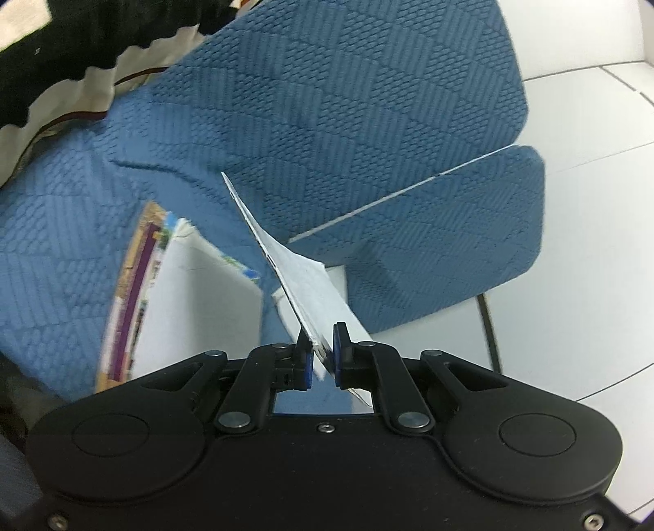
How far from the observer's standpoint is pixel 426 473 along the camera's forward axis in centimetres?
4.3

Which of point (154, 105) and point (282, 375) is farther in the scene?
point (154, 105)

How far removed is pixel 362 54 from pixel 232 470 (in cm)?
45.4

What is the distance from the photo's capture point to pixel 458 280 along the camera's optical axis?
63.8 cm

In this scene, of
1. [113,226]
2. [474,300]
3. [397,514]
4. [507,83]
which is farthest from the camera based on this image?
[474,300]

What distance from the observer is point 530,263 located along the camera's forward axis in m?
0.61

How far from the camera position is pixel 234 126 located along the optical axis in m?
0.42

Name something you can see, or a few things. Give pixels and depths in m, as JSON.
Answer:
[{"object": "blue sofa", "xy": [335, 106], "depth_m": 0.408}]

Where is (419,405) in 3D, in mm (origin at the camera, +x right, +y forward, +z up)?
(23, 64, -35)

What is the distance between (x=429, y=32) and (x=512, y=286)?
662 millimetres

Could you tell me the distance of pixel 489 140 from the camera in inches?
16.87

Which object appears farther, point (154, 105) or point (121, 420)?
point (154, 105)

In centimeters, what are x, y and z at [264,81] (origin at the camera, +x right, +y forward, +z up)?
(-8.1, 37.8, 25.5)

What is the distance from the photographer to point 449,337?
74.0 cm

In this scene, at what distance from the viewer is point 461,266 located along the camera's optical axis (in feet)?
1.99

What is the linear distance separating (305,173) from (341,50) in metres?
0.21

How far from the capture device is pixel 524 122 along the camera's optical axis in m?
0.40

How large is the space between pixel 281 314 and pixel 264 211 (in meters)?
0.18
